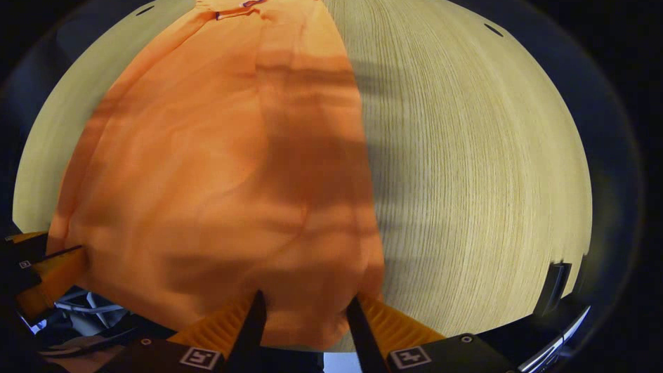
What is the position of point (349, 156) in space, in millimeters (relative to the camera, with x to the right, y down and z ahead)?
(11, -21, 138)

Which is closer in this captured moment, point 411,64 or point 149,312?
point 149,312

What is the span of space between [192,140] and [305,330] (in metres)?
0.159

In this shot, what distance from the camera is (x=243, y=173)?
0.127 meters

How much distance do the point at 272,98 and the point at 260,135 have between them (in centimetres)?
3.3

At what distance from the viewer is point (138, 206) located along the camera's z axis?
0.368ft

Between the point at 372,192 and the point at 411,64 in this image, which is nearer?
the point at 372,192

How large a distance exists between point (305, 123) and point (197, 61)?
125 mm

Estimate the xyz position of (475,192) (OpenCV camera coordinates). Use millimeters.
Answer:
(108, 3, 146)

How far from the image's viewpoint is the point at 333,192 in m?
0.130

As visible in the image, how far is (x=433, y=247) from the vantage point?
5.22 inches

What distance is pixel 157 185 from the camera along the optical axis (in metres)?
0.118

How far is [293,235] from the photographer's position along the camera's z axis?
123 mm

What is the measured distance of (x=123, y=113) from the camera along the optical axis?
123mm

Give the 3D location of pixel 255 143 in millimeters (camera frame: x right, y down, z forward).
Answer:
(-45, -31, 132)

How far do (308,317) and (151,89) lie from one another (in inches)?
9.25

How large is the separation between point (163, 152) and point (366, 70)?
16.9cm

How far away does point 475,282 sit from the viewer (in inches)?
5.11

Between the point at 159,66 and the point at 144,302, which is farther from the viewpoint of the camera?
the point at 159,66

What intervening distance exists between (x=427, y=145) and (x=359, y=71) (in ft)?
0.279

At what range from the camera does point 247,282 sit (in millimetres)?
116
